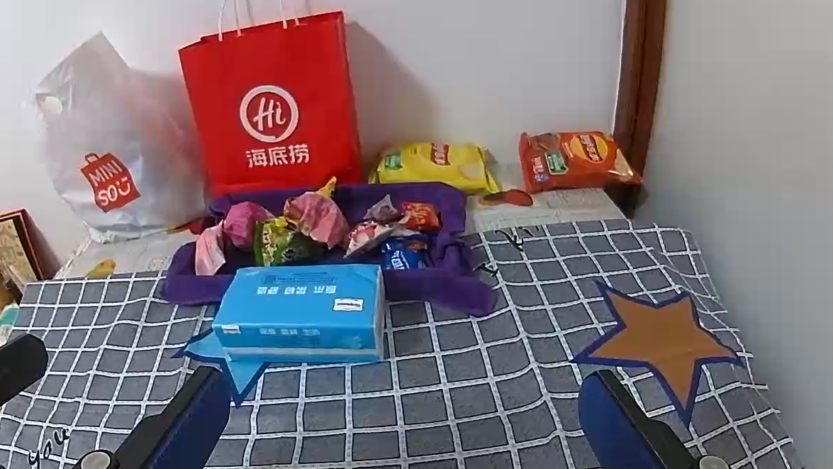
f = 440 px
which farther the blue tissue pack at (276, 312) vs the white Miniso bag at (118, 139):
The white Miniso bag
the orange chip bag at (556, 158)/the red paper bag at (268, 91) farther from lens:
The orange chip bag
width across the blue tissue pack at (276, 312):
0.092 m
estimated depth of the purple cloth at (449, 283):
0.436 m
